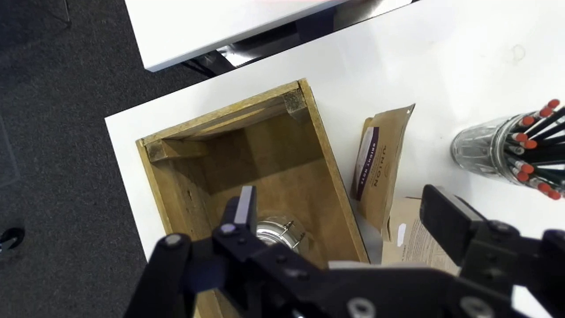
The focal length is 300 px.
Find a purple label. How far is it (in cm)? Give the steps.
Location: (367, 163)
Edge pixels: (356, 197), (378, 128)
Size in the image = √((378 − 356)² + (197 − 128)²) = 72 px
Real size ≈ 9.5 cm
Depth = focal length × real size / size in the image = 300 × 9.5 / 72 = 39.6 cm
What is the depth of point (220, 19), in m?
0.47
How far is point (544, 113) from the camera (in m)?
0.26
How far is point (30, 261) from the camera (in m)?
1.46
